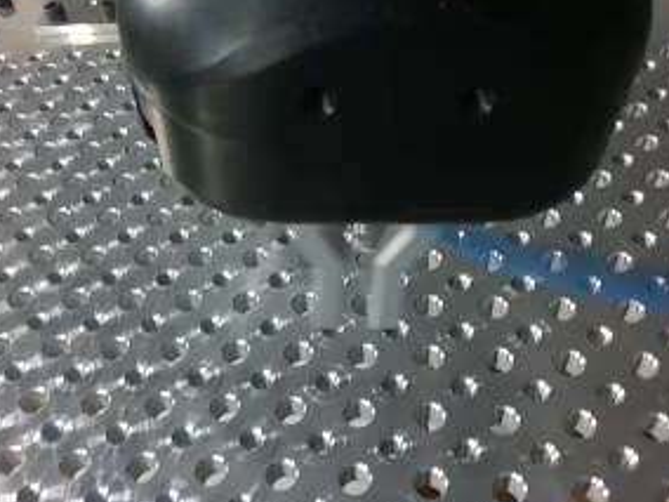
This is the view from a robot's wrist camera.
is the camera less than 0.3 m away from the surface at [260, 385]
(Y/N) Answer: Y.
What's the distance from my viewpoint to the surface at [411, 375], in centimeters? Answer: 21.5 cm.
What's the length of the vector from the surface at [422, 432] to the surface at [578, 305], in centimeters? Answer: 6.7 cm.
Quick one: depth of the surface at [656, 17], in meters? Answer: 0.332 m.
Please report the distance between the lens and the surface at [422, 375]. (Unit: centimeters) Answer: 21.5 cm.
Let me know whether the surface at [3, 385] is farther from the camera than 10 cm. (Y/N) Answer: Y.
